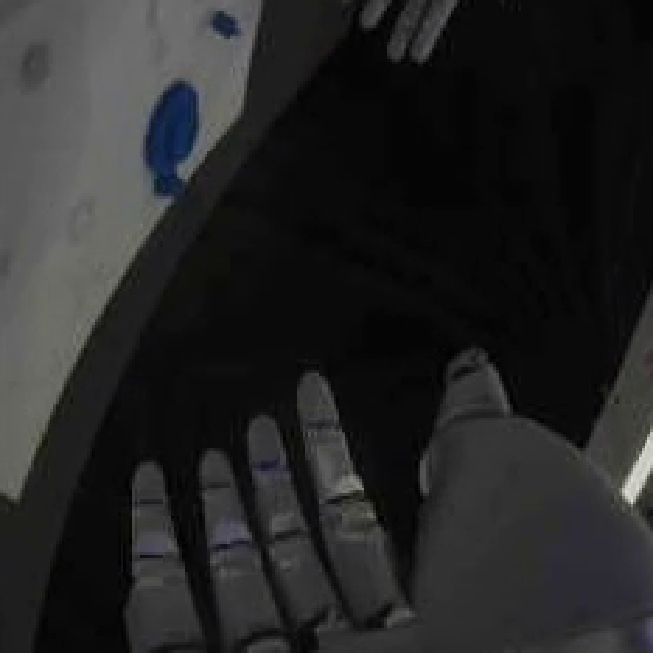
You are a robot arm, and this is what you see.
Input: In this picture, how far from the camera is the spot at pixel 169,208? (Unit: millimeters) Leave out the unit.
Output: 410
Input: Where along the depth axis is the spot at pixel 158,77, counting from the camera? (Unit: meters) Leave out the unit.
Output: 0.269
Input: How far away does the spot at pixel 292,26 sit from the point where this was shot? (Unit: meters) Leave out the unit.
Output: 0.489
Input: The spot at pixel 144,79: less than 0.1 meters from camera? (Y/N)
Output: N.
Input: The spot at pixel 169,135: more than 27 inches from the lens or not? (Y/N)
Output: N.
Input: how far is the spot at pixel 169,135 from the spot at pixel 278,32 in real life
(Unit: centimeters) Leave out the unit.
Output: 23.9
